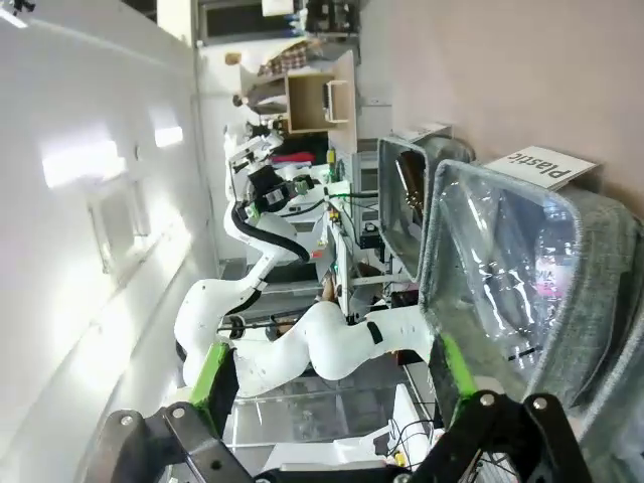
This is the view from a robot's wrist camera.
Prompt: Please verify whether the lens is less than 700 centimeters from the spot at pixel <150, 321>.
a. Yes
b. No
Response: a

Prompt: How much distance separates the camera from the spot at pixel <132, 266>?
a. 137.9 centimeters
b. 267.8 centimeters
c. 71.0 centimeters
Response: b

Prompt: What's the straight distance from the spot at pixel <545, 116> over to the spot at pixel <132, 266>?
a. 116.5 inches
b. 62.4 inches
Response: a

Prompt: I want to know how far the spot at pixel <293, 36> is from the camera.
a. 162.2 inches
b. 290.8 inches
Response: a

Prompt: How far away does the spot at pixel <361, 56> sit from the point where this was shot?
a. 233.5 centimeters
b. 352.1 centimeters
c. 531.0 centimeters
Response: b

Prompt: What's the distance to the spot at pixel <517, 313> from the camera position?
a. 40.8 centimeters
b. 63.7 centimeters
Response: a

